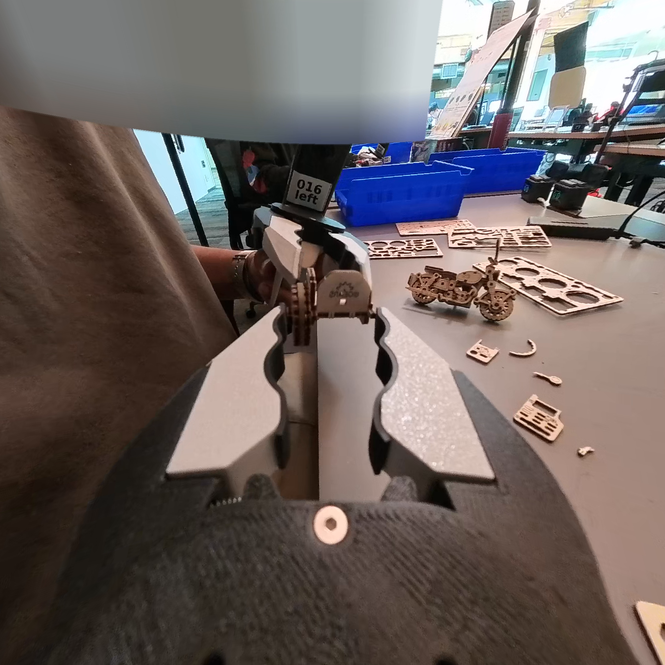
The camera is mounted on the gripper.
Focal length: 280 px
> I'd like the distance from the camera to the grey table located at 438,335. Round it. Tell me briefly.
0.32 m from the camera.
> I'd like to know the distance between the finished wooden motorcycle located at 464,291 and the grey table located at 438,335. Round it. Tell me briefly.
0.07 m or so.
> Camera distance of point 630,593? Round it. Tell me briefly.
The depth is 0.14 m.
> How far back from the lens is the finished wooden motorcycle located at 464,291? Round it. Tell me briefly.
Looks like 0.34 m.
